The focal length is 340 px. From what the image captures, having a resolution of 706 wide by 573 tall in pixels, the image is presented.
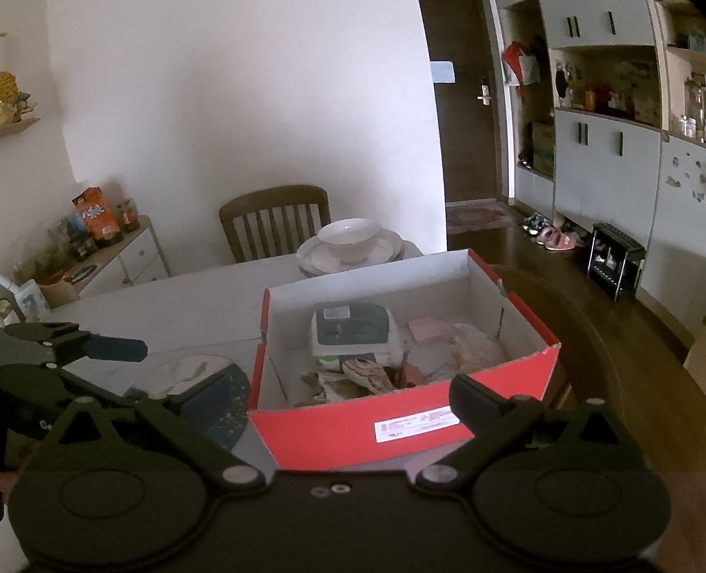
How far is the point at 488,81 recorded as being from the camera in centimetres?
246.1

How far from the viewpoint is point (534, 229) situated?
231.4cm

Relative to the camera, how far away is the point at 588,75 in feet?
5.333

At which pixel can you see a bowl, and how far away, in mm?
[349,242], 609 mm

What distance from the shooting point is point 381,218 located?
1.428m

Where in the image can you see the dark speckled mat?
(222,406)

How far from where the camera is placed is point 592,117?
60.26 inches

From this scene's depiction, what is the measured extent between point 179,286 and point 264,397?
0.563 metres

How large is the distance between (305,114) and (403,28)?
0.534 metres

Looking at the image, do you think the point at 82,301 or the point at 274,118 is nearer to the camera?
the point at 82,301

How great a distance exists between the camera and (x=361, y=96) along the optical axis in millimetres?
1156

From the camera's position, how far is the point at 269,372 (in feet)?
1.099

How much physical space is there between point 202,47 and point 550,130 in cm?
233.5

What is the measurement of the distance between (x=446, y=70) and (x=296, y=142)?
2.017 m

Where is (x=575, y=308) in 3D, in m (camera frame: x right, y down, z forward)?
(0.316, 0.028, 0.404)

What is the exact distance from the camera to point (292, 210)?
4.358 feet

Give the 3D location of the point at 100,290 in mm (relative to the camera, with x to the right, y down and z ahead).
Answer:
(-850, 5, 910)

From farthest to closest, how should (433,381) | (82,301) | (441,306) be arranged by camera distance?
(82,301)
(441,306)
(433,381)

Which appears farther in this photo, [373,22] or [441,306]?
[373,22]
